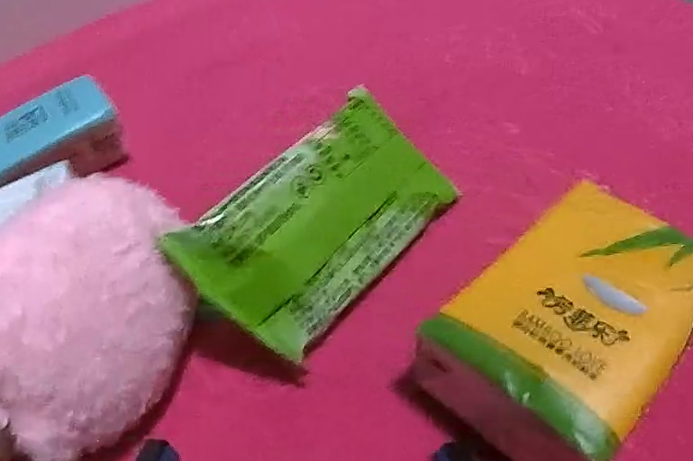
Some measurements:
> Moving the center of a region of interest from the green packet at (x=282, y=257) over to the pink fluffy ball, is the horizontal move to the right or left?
Left
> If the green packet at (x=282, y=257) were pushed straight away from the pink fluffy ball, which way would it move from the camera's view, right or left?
Right
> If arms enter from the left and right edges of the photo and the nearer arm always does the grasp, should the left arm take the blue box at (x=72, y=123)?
Yes
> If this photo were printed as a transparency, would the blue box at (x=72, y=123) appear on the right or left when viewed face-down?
Right
